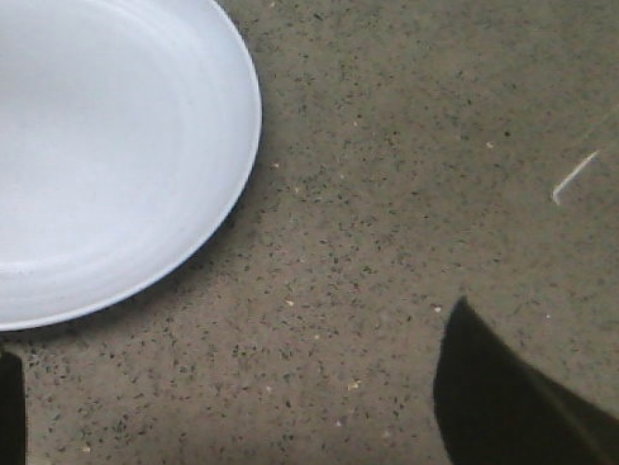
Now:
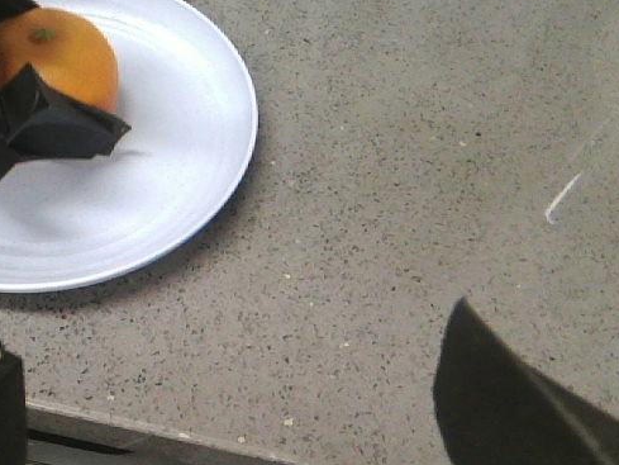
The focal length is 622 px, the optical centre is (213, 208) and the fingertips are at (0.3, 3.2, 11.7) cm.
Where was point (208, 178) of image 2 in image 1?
[203, 185]
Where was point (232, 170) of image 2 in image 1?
[230, 179]
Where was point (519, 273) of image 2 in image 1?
[548, 300]
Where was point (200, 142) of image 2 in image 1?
[194, 141]
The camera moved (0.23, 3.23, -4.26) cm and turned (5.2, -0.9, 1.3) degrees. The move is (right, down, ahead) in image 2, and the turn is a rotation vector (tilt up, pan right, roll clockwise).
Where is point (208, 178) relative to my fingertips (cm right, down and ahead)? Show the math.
Match in image 1: (203, 185)
Lens distortion: small
Corrected for the turn = (203, 185) rotated by (-5.2, 0.9, -1.3) degrees = (213, 242)
Disparity in y = 242 - 178 = 64 px
Pixels from centre = 242 - 208 = 34 px
Depth = (focal length * move down - pixels from centre * move ahead) / disparity = (622 * 3.23 - 34 * (-4.26)) / 64 = (2009.06 - (-144.84)) / 64 = 2153.9 / 64 = 33.7 cm
Right of the camera = (x - centre x) * depth / focal length = (208 - 213) * 33.7 / 622 = -0.3 cm
Down from the camera = (y - centre y) * depth / focal length = (178 - 208) * 33.7 / 622 = -1.6 cm
From the fingertips = (right, down, depth) - fingertips = (-0.3, -1.6, 33.7) - (0.3, 3.2, 11.7) = (-0.6, -4.8, 22.0) cm
Would closing now pinch that exact spot? no
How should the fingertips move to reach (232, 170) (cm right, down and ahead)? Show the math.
Match in image 1: (230, 179)
Lens distortion: small
Corrected for the turn = (230, 179) rotated by (-5.2, 0.9, -1.3) degrees = (240, 235)
Disparity in y = 235 - 170 = 65 px
Pixels from centre = 235 - 208 = 27 px
Depth = (focal length * move down - pixels from centre * move ahead) / disparity = (622 * 3.23 - 27 * (-4.26)) / 65 = (2009.06 - (-115.02)) / 65 = 2124.08 / 65 = 32.7 cm
Right of the camera = (x - centre x) * depth / focal length = (232 - 213) * 32.7 / 622 = 1.0 cm
Down from the camera = (y - centre y) * depth / focal length = (170 - 208) * 32.7 / 622 = -2.0 cm
From the fingertips = (right, down, depth) - fingertips = (1.0, -2.0, 32.7) - (0.3, 3.2, 11.7) = (0.7, -5.2, 21.0) cm
Would closing now pinch that exact spot? no
